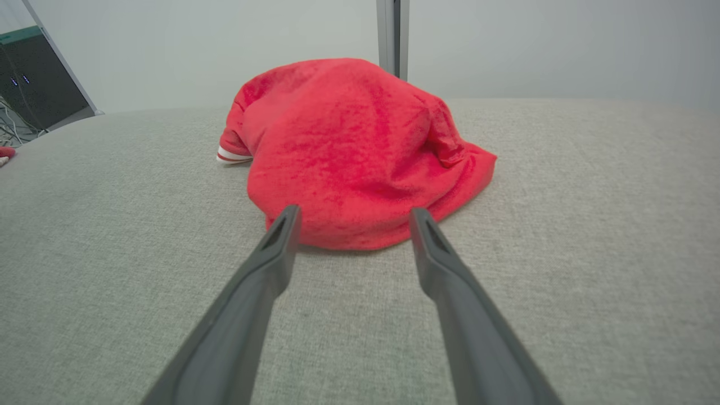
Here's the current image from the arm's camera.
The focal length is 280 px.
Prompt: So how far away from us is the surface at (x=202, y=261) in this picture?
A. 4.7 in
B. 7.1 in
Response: B.

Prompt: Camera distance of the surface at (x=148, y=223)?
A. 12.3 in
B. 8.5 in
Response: B.

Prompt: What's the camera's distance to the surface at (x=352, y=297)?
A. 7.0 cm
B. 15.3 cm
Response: B.

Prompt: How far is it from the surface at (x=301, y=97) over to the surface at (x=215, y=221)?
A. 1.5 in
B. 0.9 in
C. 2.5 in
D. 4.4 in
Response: D.

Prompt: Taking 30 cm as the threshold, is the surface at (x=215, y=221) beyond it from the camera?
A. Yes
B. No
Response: B.

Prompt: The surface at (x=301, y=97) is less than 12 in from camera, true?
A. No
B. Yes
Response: B.

